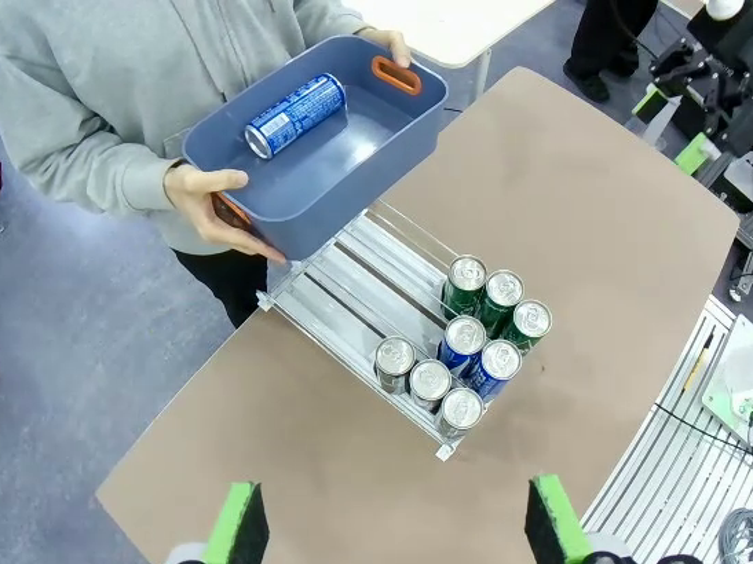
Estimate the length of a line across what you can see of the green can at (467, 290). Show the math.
True size: about 5.1 cm
Endpoints: (444, 282), (481, 295)
Size in pixels = sqrt((481 - 444)^2 + (295 - 282)^2) = 39 px
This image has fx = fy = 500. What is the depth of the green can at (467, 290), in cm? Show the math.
Depth = focal length * true size / size in pixels = 500 * 5.1 / 39 = 65.4 cm
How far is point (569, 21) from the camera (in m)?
2.358
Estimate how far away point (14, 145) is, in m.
0.437
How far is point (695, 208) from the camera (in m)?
0.862
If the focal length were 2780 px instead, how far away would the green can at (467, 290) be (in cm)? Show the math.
Depth = focal length * true size / size in pixels = 2780 * 5.1 / 39 = 363.5 cm
